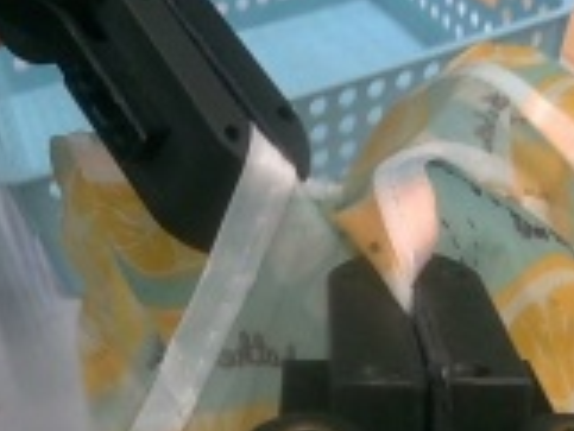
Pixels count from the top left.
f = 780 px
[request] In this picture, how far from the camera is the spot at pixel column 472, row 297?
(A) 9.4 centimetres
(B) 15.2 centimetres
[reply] (A) 9.4 centimetres
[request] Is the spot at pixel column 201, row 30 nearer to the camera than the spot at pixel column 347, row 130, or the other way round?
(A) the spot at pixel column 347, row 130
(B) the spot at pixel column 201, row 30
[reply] (B) the spot at pixel column 201, row 30
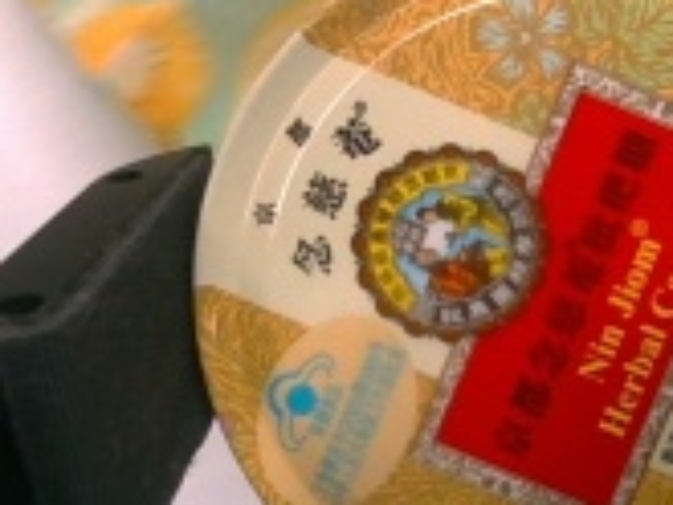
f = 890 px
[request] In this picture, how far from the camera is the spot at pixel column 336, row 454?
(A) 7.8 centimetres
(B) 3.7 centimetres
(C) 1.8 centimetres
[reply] (A) 7.8 centimetres
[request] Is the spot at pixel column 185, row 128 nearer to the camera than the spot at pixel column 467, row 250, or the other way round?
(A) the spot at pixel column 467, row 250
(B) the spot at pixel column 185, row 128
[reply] (A) the spot at pixel column 467, row 250
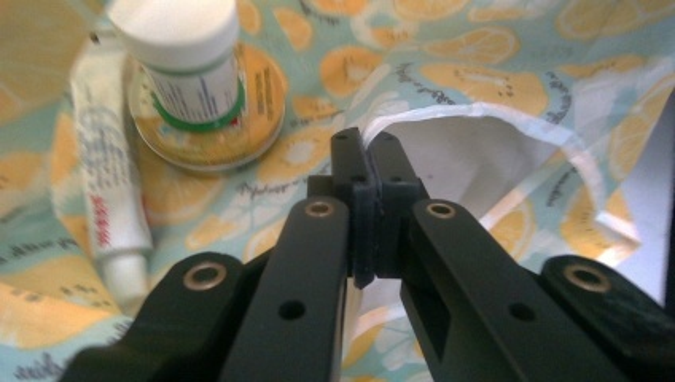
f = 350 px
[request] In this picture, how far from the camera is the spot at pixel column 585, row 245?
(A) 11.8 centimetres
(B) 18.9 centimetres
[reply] (B) 18.9 centimetres
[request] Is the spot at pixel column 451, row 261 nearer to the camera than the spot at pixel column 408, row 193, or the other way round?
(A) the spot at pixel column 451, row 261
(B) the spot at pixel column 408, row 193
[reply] (A) the spot at pixel column 451, row 261
